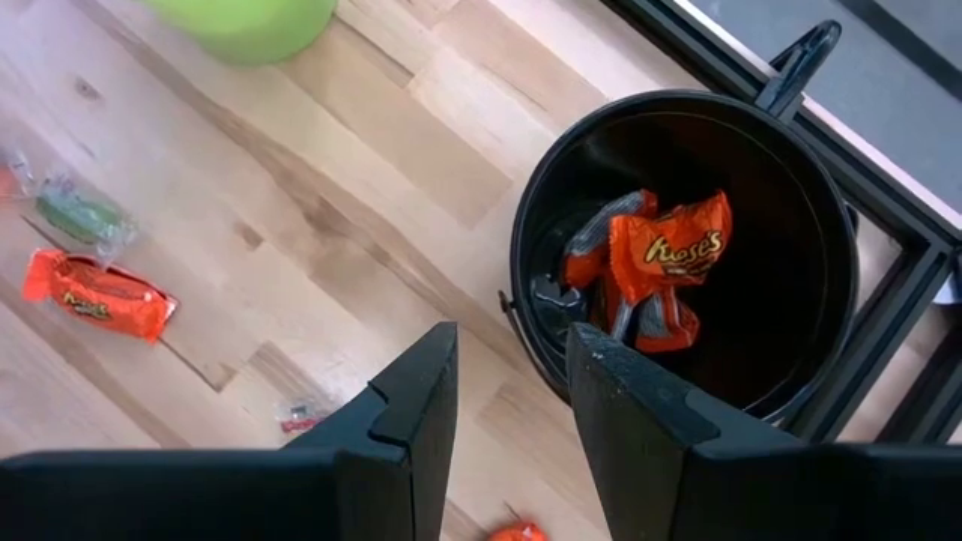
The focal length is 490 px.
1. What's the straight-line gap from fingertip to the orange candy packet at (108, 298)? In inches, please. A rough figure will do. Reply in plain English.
Right now, the orange candy packet at (108, 298) is 11 in from the gripper tips.
